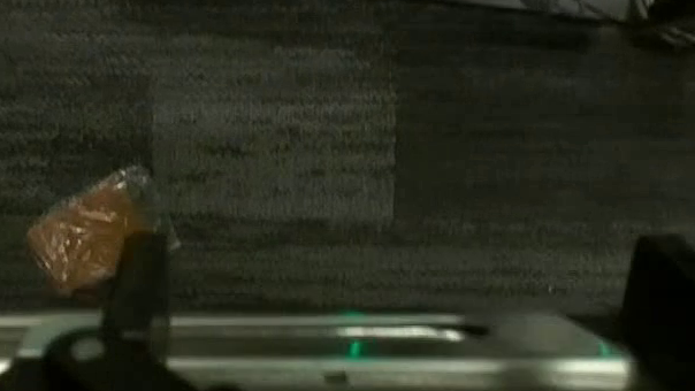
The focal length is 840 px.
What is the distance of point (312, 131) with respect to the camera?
3.337 ft

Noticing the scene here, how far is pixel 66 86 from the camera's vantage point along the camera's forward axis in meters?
0.961

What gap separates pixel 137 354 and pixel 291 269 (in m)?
0.912

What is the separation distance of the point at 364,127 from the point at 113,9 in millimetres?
327

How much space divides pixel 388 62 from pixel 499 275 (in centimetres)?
29.1

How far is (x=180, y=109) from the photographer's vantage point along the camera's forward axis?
3.249 feet

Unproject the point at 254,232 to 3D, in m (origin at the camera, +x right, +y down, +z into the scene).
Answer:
(-0.113, 0.045, 1.012)

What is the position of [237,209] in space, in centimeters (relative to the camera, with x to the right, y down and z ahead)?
(-13.3, 1.7, 100.8)

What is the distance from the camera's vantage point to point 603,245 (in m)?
1.075

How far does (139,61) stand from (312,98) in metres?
0.209

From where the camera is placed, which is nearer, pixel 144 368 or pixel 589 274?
pixel 144 368

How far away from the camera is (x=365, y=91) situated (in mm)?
1025

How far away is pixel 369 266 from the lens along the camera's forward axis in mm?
1029

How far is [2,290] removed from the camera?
37.60 inches

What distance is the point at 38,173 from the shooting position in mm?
958

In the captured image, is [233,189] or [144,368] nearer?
[144,368]

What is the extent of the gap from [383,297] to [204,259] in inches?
8.73

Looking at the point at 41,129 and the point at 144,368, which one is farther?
the point at 41,129

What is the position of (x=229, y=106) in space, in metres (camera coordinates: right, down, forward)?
(-0.141, -0.106, 1.000)

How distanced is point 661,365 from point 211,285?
885mm

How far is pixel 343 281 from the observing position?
102.5cm
